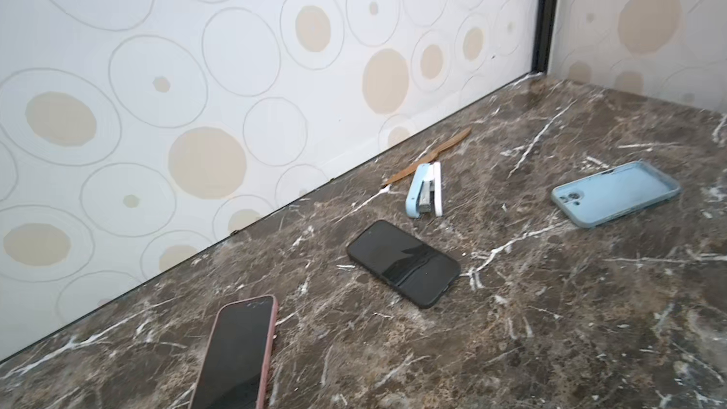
Query: Sliding a ruler held flat across the picture from its bottom edge upward, which of the blue-white stapler or the black phone near (403, 263) does the ruler reach first?
Result: The black phone.
Query: If the centre marker had to be moved to sit on the pink-cased phone near (231, 364), should the marker go left or right?
Result: Left.
Query: If the image were flipped so that left becomes right, which side of the pink-cased phone near (231, 364) would the blue-white stapler be on, right or left?
Result: Left.
Query: If this image were projected onto a see-through screen, is the light blue phone case near (615, 192) on the right or left for viewers behind the screen?
Result: Left.
